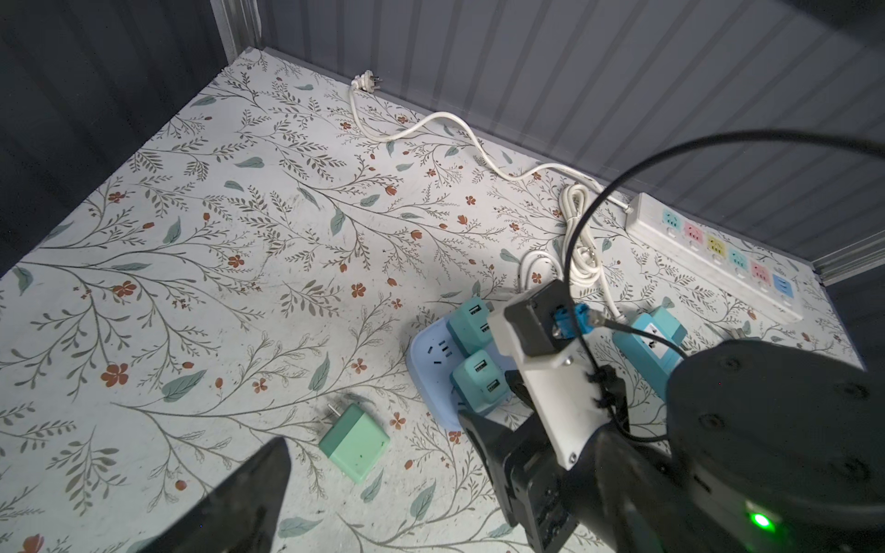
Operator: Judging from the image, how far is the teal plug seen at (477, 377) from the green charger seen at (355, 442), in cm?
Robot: 11.4 cm
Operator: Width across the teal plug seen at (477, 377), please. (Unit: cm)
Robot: 4.0 cm
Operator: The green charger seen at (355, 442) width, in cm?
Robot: 4.6 cm
